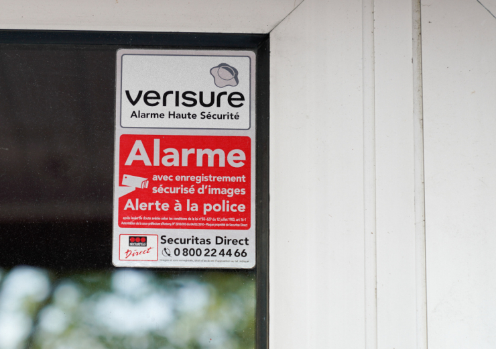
- Checking: how far is the security sticker located at <185, 160> from my camera right now in metres?
- 0.253 metres
- What depth does the camera see pixel <429, 29> at in metres?
- 0.246 metres
- Pixel <163, 258> is how far from the camera in metres?
- 0.249 metres
- The security sticker located at <185, 160> and pixel <429, 29>: distance in metres?
- 0.187 metres
- Could you estimate how far pixel <179, 80> is from the camera in metres?
- 0.257 metres
- What's the distance from my viewpoint to pixel <462, 235> in metres?
- 0.239 metres
